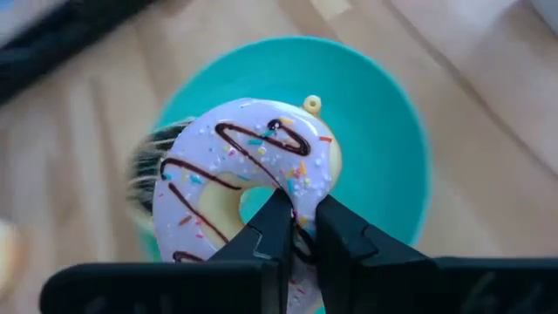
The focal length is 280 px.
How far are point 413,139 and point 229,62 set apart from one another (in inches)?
5.72

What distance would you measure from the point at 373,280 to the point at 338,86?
163 mm

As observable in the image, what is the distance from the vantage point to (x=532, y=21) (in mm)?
187

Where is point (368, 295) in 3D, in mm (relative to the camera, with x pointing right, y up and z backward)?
(18, -27, -55)

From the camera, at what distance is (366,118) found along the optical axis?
186 mm

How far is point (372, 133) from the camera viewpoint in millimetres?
182

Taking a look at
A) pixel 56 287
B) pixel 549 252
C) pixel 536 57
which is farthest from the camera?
pixel 536 57

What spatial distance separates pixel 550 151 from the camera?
16.3 centimetres

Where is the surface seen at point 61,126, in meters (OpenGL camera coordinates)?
(-0.223, 0.033, -0.292)

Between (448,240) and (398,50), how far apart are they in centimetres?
13.5

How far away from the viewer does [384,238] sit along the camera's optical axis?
0.221ft

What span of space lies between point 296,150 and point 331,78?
0.117 metres

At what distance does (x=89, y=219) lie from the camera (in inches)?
9.67

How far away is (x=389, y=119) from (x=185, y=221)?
0.133 metres

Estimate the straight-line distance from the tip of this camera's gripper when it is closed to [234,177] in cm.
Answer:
2.9

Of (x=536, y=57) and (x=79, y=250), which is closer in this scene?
(x=536, y=57)

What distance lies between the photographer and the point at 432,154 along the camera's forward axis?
18.1 cm

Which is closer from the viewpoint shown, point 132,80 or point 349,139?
point 349,139

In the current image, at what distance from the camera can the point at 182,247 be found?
0.353ft

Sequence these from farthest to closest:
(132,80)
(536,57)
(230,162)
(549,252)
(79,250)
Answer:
(132,80) > (79,250) > (536,57) > (549,252) > (230,162)

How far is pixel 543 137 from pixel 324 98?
132 millimetres

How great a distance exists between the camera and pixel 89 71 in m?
0.305

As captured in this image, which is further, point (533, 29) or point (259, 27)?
point (259, 27)

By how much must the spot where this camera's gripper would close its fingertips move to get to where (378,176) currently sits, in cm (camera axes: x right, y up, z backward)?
(5.3, 0.7, -6.7)

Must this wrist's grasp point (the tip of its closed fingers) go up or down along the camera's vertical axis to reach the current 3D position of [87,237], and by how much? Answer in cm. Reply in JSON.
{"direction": "down", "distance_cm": 5.0}

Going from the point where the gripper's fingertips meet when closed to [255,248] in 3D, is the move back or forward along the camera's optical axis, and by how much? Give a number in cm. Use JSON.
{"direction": "back", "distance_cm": 4.6}

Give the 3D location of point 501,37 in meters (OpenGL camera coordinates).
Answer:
(0.151, 0.081, -0.189)
